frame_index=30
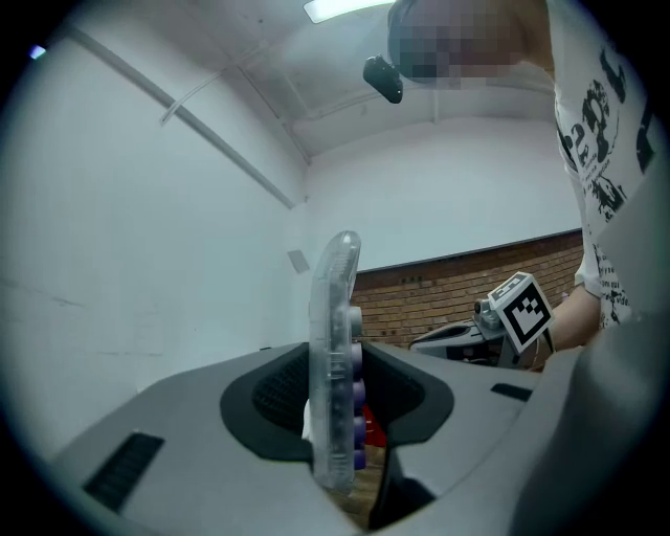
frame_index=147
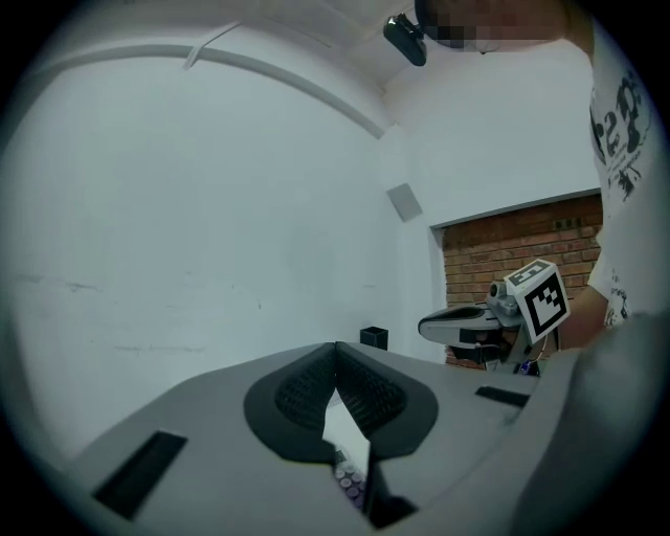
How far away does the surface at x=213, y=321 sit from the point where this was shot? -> Looks like 0.38 meters.
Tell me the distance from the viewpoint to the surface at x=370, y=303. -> Its depth is about 0.76 meters.
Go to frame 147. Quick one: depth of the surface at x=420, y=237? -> About 0.94 meters.
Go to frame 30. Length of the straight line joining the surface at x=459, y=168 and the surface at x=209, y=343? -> Roughly 2.49 meters.
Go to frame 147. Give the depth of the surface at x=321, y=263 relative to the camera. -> The surface at x=321, y=263 sits about 0.62 meters away.
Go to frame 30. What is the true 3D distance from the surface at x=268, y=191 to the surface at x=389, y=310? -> About 1.54 meters apart.
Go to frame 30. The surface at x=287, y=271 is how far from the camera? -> Around 1.39 meters.
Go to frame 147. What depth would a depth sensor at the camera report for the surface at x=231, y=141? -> The depth is 0.44 meters.
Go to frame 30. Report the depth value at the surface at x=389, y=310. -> That's 1.35 meters.
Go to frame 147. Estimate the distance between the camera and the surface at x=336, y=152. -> The depth is 0.74 meters.
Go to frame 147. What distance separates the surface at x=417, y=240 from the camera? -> Depth: 0.95 meters.
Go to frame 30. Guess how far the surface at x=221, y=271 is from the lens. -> The surface at x=221, y=271 sits about 0.82 meters away.
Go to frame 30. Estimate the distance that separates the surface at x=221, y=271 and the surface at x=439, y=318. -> They're about 1.67 meters apart.
